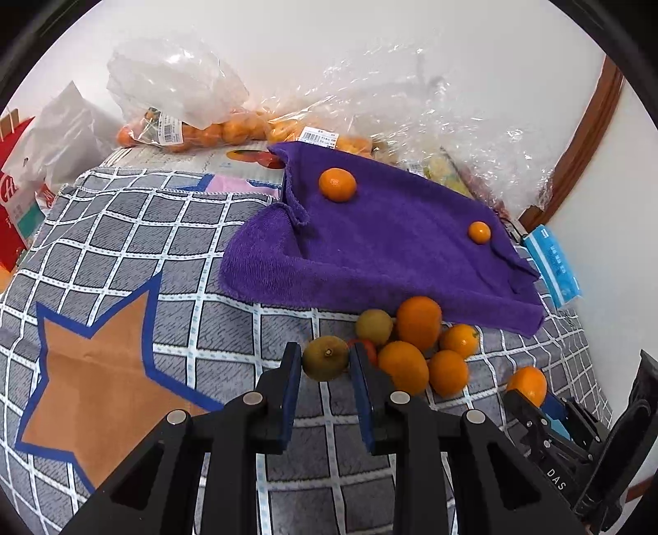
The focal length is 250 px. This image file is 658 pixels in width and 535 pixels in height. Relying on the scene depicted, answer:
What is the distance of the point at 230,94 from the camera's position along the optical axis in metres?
0.23

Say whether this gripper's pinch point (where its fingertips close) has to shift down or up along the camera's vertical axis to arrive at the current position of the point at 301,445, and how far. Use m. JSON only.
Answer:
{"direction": "down", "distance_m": 0.055}

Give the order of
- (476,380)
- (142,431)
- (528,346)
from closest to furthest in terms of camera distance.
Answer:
(142,431)
(476,380)
(528,346)

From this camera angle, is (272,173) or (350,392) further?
(272,173)

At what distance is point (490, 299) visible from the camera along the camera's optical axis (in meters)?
0.20

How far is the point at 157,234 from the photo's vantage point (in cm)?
18.1

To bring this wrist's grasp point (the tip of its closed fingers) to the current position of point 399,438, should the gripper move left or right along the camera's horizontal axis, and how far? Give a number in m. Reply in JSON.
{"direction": "right", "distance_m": 0.022}

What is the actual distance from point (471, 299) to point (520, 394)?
9.7 centimetres

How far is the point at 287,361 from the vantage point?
0.10 meters

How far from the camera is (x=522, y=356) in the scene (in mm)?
215

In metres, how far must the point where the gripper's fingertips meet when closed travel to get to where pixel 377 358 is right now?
0.04

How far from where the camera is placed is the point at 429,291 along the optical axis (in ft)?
0.60

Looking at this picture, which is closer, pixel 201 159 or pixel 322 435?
pixel 322 435

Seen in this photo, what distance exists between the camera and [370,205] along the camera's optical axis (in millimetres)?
286

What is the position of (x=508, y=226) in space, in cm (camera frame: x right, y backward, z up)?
(35.0, -38.2, 11.3)

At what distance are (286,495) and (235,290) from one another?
132mm

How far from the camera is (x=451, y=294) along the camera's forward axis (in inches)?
7.47

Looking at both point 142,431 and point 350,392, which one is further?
point 350,392

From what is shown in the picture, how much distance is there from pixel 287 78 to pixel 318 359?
16.39 inches

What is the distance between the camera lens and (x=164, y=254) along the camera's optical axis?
17.1cm

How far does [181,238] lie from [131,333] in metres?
0.09

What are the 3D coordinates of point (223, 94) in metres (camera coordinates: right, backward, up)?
(-0.116, -0.212, 0.219)

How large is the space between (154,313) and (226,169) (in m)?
0.20

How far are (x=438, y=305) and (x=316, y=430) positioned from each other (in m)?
0.12

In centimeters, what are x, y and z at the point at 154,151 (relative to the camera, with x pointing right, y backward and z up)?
(-24.0, -26.0, 18.9)

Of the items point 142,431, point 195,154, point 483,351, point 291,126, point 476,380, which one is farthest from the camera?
point 291,126

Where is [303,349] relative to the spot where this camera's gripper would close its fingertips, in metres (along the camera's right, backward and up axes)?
(-0.014, -0.029, -0.006)
